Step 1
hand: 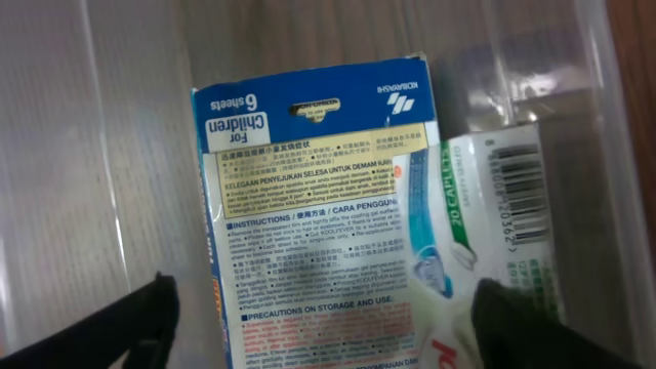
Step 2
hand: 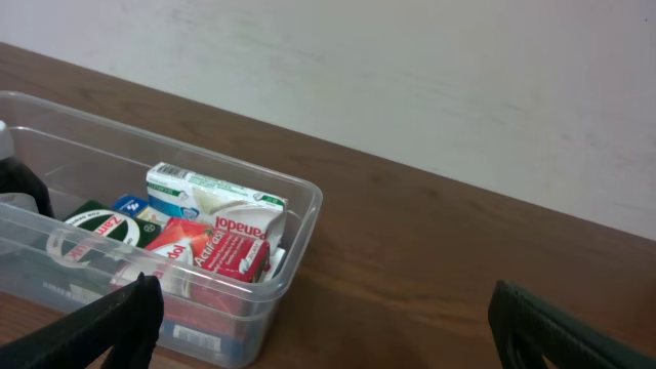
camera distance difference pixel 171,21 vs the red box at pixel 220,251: 34.1 cm
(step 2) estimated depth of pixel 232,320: 20.5 cm
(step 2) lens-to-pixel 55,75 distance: 59.9 cm
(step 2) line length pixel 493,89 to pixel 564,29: 11.6 cm
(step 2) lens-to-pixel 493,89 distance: 52.4 cm
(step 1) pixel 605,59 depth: 17.0 cm
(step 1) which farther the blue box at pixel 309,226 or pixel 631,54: pixel 631,54
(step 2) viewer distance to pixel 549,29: 47.3 cm
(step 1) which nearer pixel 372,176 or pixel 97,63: pixel 372,176
